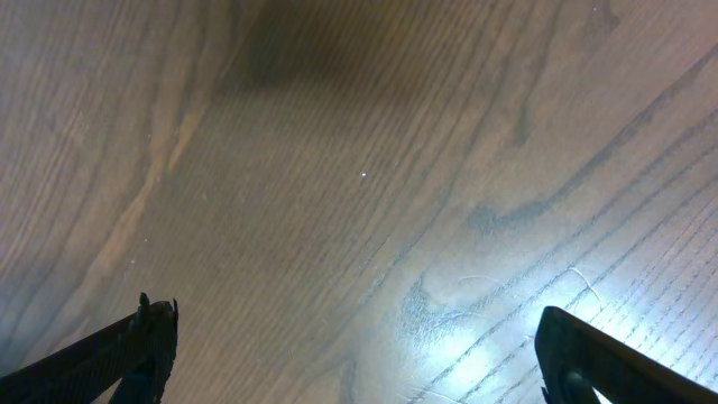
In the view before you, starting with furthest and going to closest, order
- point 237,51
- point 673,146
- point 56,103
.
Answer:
1. point 56,103
2. point 237,51
3. point 673,146

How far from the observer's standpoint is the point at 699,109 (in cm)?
19.3

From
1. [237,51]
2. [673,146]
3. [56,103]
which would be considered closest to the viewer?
[673,146]

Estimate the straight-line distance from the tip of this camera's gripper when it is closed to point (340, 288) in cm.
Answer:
15.1

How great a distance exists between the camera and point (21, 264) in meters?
0.292

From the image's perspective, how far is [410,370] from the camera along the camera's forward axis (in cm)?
24.2

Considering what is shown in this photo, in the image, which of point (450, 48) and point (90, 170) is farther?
point (90, 170)

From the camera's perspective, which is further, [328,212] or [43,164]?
[43,164]

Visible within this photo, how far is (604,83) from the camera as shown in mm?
200

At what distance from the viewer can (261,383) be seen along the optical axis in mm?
265

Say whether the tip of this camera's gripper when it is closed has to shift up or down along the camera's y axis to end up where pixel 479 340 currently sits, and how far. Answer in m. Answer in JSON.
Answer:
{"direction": "down", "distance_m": 0.054}

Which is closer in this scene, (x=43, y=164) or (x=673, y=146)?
(x=673, y=146)

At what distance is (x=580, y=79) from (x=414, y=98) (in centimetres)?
9.2

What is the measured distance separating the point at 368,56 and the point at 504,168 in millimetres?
106

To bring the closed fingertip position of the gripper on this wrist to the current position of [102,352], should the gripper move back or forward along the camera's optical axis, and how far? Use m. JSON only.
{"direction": "back", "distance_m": 0.026}

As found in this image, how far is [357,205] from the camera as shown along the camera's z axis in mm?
234

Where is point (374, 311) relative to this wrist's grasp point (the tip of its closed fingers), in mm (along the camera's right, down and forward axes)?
(12, 39, 147)

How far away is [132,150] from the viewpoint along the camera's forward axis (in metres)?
0.260

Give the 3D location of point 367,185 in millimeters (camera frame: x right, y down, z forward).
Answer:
(7, -9, 232)

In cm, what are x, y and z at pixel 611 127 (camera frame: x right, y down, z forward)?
(14.3, -4.1, 20.2)

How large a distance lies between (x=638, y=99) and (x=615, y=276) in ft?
0.332

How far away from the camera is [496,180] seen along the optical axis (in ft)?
0.711

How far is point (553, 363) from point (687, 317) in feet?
0.618

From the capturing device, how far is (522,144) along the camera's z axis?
211 mm

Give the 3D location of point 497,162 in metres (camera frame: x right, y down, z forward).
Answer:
(0.084, -0.023, 0.215)

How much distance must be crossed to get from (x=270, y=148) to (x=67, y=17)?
0.583 ft

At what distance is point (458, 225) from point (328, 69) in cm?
12.6
